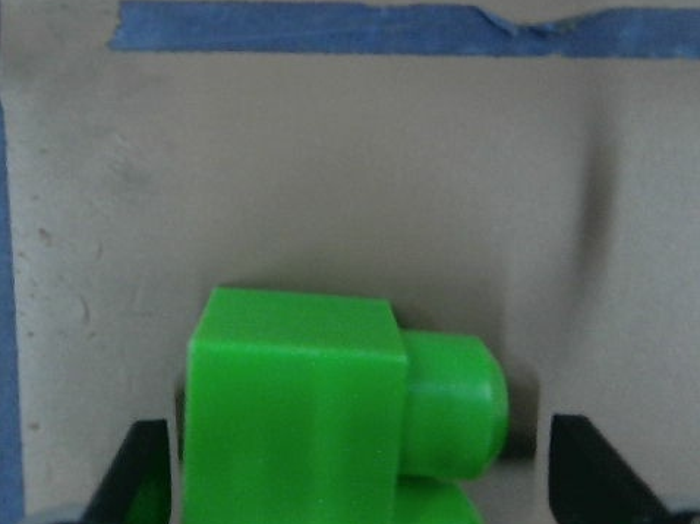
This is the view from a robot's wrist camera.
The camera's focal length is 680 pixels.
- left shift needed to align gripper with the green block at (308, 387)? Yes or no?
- Yes
